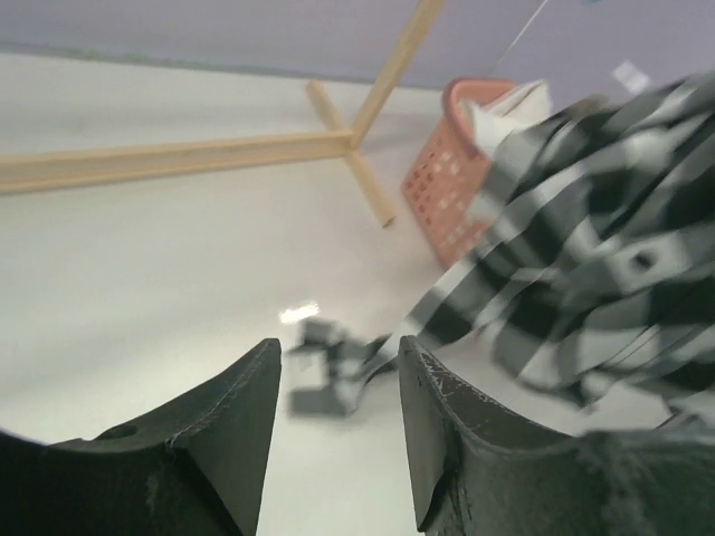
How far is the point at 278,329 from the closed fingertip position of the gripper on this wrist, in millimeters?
344

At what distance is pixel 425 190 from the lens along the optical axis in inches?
24.45

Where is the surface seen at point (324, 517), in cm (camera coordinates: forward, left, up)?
(40.6, 3.6, -23.2)

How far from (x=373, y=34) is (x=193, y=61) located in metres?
0.303

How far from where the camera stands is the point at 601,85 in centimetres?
75.3

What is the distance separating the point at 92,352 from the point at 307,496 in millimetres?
240

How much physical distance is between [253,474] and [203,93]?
61.6 centimetres

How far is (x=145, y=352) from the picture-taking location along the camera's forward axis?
411 millimetres

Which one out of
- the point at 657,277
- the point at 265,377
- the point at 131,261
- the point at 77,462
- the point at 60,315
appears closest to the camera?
the point at 77,462

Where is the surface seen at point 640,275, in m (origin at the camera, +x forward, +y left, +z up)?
(0.249, -0.161, -0.002)

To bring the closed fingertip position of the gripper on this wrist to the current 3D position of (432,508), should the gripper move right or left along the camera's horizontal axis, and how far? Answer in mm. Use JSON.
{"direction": "right", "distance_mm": 22}

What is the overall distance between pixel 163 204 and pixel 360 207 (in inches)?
10.20

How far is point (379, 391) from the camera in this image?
19.45 inches

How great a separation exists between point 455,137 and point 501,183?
259 mm

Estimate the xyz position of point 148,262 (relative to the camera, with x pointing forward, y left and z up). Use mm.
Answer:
(454, 226, 9)

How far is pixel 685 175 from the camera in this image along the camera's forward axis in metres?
0.240

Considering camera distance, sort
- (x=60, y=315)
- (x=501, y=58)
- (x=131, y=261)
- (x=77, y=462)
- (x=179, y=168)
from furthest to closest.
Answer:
(x=501, y=58) > (x=179, y=168) > (x=131, y=261) > (x=60, y=315) > (x=77, y=462)

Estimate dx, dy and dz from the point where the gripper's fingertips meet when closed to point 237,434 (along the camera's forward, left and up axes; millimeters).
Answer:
(-56, 19, -10)

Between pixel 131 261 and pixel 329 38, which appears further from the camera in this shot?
pixel 329 38

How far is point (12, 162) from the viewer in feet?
1.323

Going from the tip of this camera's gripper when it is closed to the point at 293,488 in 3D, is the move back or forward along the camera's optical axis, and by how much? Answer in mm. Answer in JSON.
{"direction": "forward", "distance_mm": 259}

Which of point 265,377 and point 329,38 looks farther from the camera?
point 329,38

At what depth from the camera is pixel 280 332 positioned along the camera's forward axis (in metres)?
0.479

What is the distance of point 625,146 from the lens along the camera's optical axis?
256 mm

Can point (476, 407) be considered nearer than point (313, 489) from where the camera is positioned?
Yes

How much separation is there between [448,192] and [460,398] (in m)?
0.515

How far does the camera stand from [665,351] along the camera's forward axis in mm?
248
